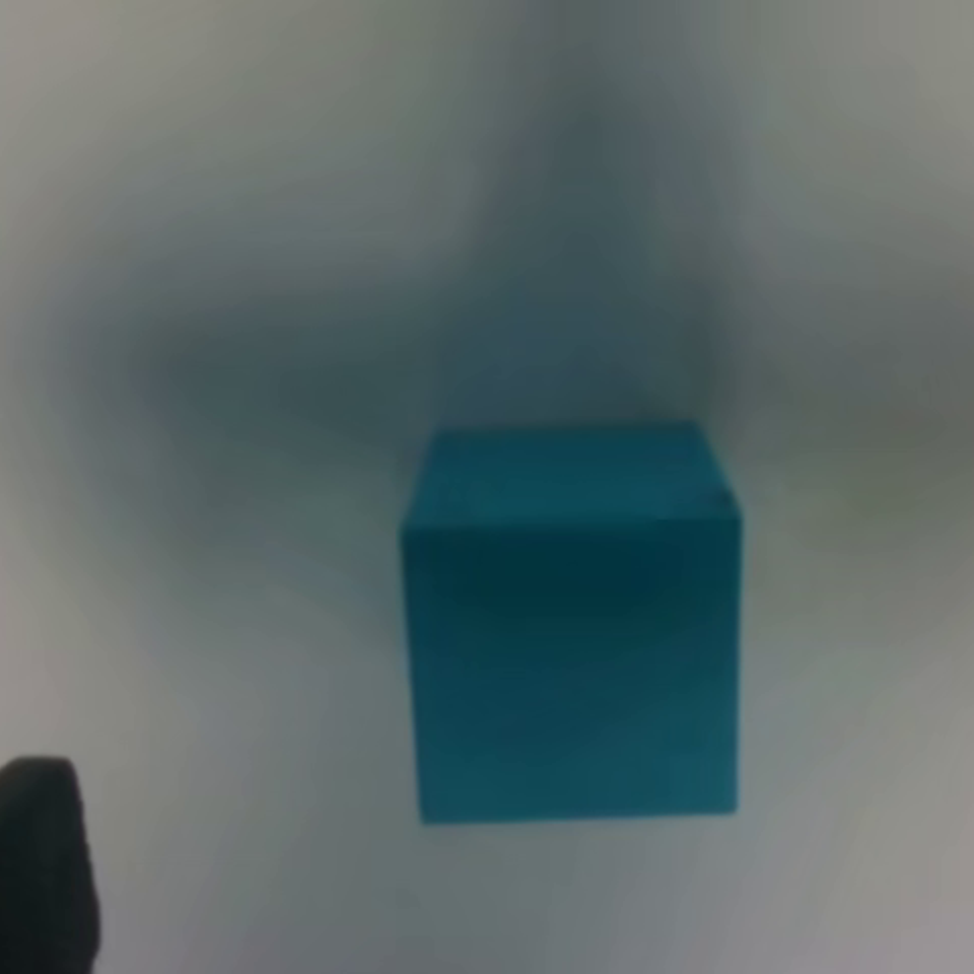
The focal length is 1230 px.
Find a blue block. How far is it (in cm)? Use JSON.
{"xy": [573, 557], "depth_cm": 14.5}
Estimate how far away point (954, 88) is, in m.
0.164
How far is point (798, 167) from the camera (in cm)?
16.8
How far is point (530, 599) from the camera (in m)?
0.147
